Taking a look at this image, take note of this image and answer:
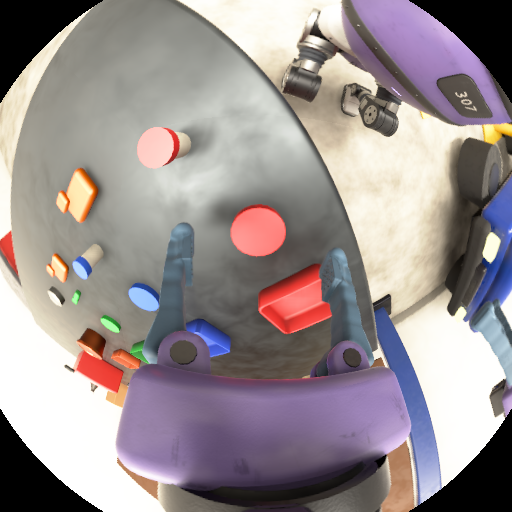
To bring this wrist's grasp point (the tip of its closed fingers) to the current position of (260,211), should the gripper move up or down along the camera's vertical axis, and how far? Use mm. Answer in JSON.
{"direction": "up", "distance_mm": 35}

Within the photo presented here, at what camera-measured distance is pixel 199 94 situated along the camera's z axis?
0.330 feet

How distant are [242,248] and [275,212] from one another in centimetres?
4.9

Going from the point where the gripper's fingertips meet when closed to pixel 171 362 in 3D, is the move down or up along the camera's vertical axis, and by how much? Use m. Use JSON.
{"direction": "down", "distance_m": 0.039}

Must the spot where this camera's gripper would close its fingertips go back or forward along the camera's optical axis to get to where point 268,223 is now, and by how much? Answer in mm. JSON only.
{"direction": "forward", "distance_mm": 27}

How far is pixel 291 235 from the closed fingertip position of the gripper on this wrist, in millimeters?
59

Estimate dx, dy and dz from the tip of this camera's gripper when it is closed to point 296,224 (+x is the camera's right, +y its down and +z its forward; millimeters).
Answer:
(36, -27, 39)

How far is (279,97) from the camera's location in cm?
10.6

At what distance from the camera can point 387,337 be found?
1.32 meters

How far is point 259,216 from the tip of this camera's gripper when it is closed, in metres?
0.04

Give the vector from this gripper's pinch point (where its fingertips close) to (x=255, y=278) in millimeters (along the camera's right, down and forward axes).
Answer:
(-5, 32, 80)

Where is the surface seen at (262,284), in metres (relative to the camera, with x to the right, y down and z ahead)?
(0.008, 0.035, 0.221)

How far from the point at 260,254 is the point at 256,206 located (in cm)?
5.0

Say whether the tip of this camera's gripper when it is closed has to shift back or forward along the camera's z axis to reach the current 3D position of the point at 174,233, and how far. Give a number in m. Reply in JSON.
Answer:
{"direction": "back", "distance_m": 0.026}

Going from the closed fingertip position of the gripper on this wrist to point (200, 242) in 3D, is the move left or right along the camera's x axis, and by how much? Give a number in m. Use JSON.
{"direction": "left", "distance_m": 0.063}

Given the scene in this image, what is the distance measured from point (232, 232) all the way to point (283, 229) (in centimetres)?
4.8

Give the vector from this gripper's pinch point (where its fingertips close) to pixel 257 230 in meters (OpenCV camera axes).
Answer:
(-0.003, -0.019, 0.031)

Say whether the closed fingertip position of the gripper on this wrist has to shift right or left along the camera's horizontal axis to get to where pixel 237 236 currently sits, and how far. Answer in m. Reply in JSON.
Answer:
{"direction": "left", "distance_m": 0.022}

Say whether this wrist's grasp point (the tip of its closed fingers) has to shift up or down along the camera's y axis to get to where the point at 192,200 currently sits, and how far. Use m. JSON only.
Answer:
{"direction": "up", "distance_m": 0.048}

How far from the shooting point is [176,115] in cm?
11.0
